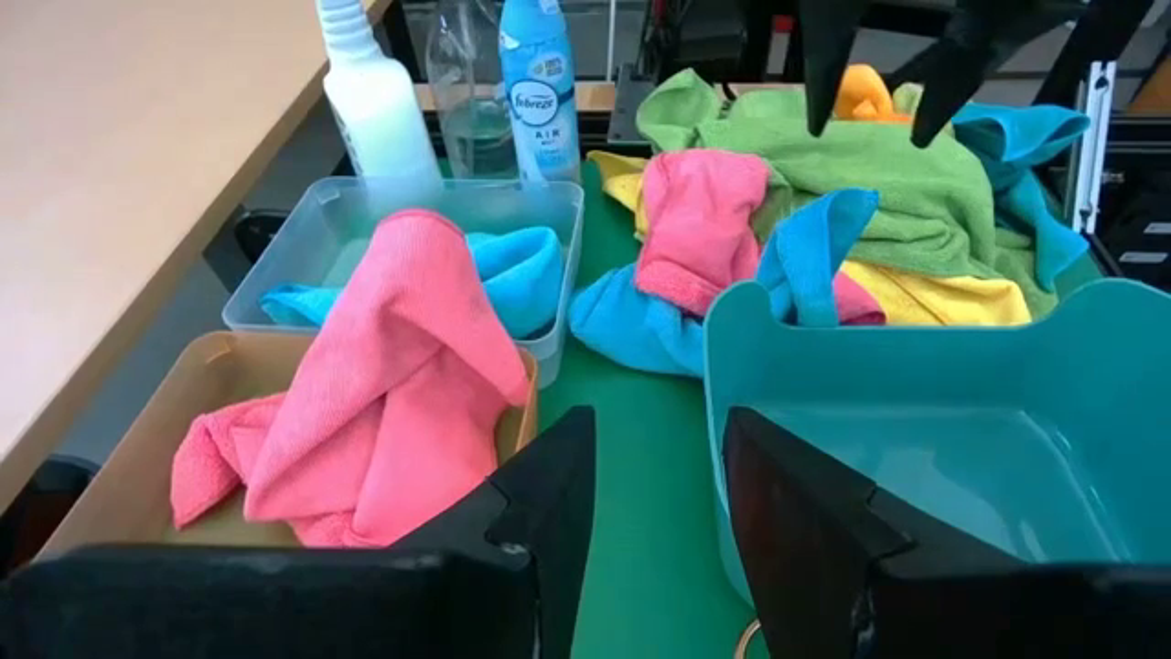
Q: Suppose the arm on whichever side of the frame is closer handles the green towel at (934, 235). Is that the right-side arm?
A: yes
Q: From which side should air be blown at the green towel at (934, 235) to move it away from the photo's middle, left or right?
A: left
